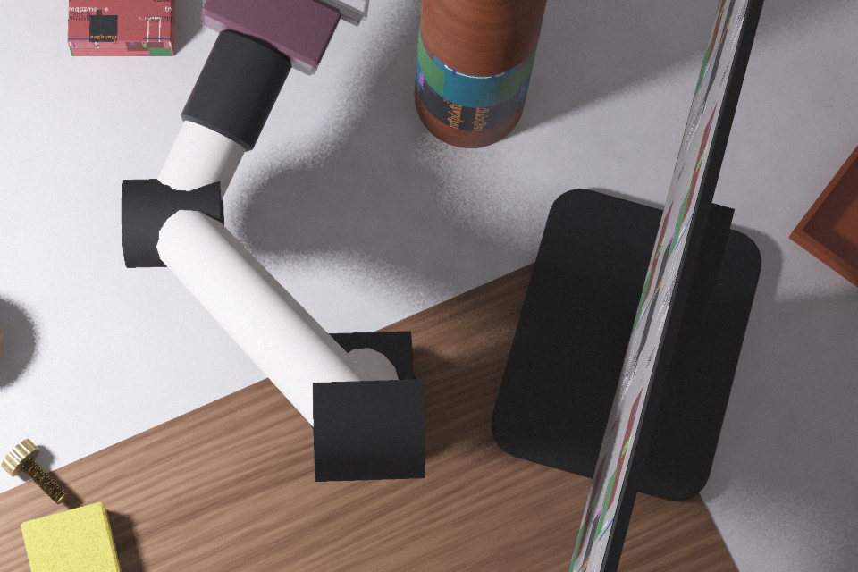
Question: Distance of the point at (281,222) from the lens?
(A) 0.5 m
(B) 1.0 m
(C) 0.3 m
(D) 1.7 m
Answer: (D) 1.7 m

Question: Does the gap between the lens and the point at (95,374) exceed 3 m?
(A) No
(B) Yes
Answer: (A) No

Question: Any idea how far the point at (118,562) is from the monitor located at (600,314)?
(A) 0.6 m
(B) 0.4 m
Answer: (B) 0.4 m

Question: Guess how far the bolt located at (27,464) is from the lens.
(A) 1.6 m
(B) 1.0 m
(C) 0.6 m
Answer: (A) 1.6 m

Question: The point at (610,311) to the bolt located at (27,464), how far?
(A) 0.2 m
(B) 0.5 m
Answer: (B) 0.5 m

